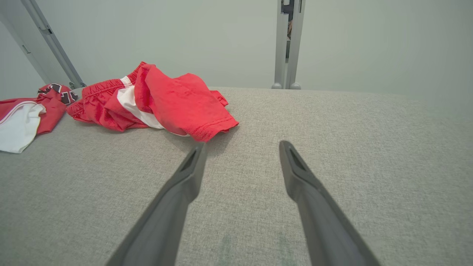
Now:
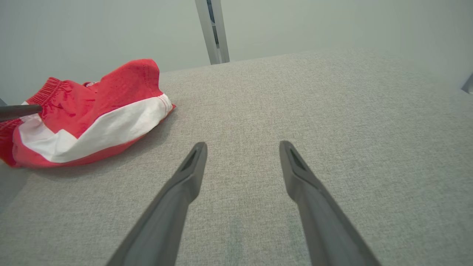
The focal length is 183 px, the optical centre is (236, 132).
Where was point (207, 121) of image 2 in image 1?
hidden
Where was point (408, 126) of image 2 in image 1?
out of view
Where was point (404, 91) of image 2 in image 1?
out of view
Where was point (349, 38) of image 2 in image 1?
[439, 84]
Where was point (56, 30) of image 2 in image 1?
[140, 26]
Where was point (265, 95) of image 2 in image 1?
[364, 147]
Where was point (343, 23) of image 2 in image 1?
[437, 65]
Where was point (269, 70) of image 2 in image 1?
[362, 113]
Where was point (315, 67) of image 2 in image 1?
[420, 122]
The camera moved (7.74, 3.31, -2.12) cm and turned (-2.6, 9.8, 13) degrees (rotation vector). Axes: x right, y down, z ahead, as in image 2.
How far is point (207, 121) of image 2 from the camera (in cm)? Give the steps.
Same point in image 1: hidden, so can't triangulate
Estimated depth ≈ 24.9 cm
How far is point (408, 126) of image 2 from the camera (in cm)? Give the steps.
Same point in image 1: out of view, so can't triangulate
Estimated depth ≈ 20.8 cm
